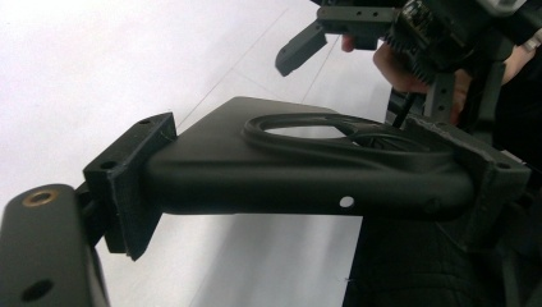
(1) camera to the case @ x=301, y=173 distance pls
Solution: approx. 2.9 in
(2) How far is the spot at x=238, y=193 from where the picture was taken?
Solution: approx. 2.9 in
(3) What's the camera's distance to the spot at x=90, y=198?
Solution: approx. 2.8 in
(4) The spot at x=476, y=62 vs the spot at x=272, y=233, which is nearer the lens?
Solution: the spot at x=476, y=62
(5) Given the spot at x=5, y=196 and the spot at x=463, y=164, return the one farther from the camera.
Solution: the spot at x=5, y=196
(6) quick q: the spot at x=455, y=87 under 20 in from the cam?
Solution: yes
